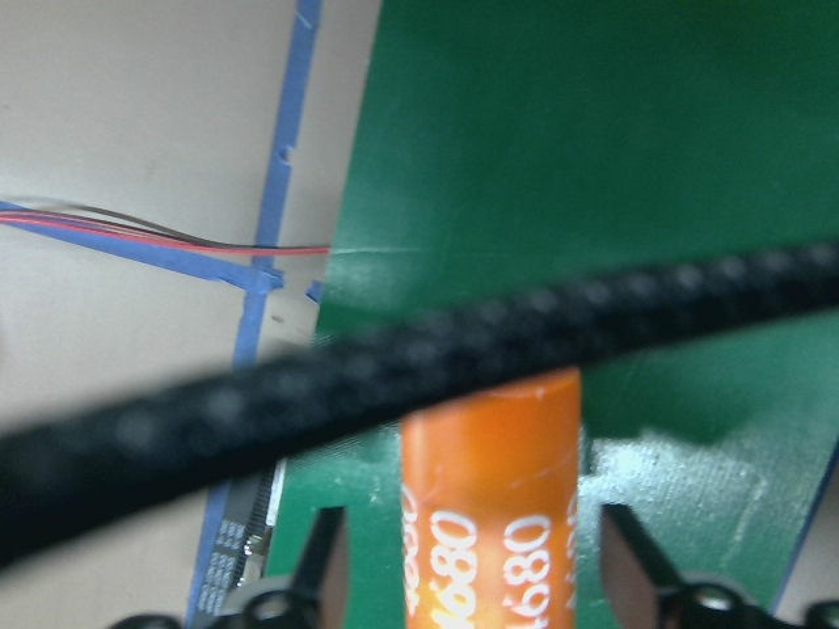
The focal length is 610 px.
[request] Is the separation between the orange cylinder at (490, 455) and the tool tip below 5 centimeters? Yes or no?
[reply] yes
